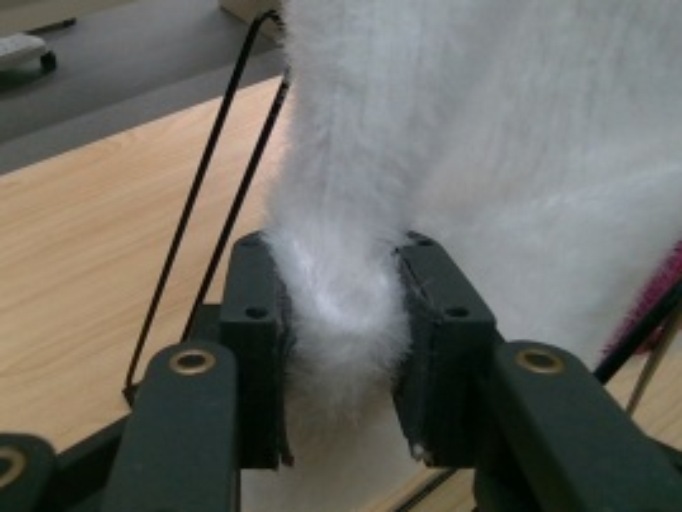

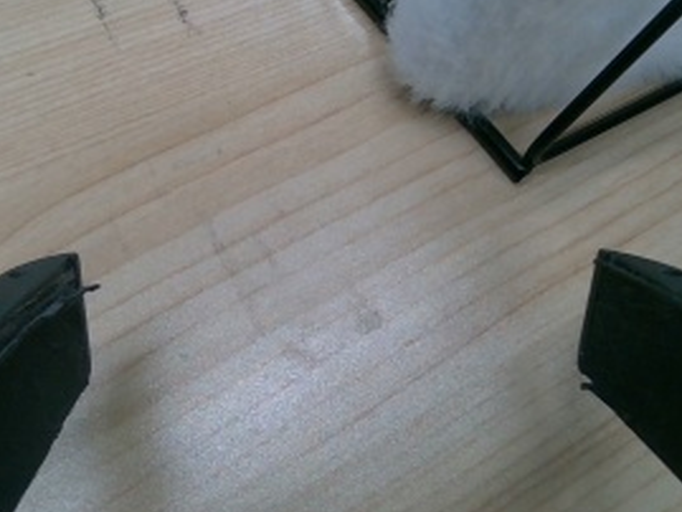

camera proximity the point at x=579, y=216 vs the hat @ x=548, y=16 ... the hat @ x=548, y=16
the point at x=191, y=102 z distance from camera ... 5.5 inches
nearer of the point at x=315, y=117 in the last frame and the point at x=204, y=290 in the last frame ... the point at x=204, y=290 in the last frame
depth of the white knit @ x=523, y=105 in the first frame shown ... 3.9 inches
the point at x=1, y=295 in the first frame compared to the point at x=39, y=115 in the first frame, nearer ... the point at x=1, y=295 in the first frame
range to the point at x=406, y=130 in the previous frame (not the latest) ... 3.4 inches
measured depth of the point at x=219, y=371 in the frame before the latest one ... 2.6 inches
